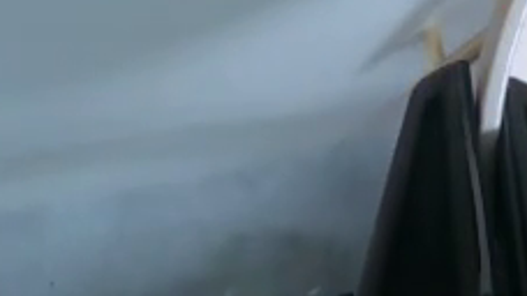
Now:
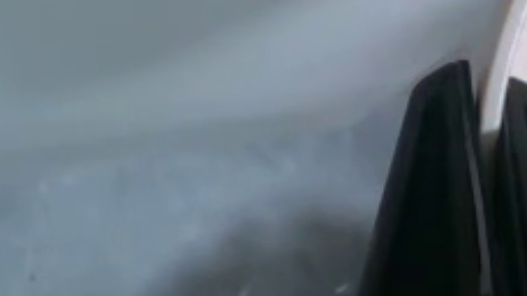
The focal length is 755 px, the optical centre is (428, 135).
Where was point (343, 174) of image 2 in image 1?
[316, 192]
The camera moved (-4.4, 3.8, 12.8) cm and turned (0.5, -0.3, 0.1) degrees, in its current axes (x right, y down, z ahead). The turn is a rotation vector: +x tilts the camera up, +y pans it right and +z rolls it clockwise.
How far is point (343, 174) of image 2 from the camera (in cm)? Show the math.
Match in image 1: (316, 192)
Lens distortion: small
Corrected for the turn = (316, 192) rotated by (-0.5, 0.3, -0.1) degrees = (320, 199)
Parallax in y = 199 - 174 = 25 px
Pixels from centre = 199 - 135 = 64 px
Depth = (focal length × move down - pixels from centre × move ahead) / parallax = (755 × 3.8 - 64 × 12.8) / 25 = (2869 - 819.2) / 25 = 2049.8 / 25 = 82.0 cm
